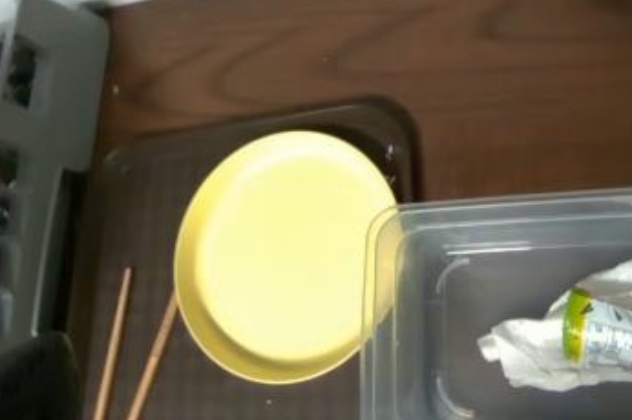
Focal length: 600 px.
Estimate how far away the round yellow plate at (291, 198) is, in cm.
44.3
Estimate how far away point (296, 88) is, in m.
0.50
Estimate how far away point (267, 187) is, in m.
0.47
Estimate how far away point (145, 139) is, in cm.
53.9
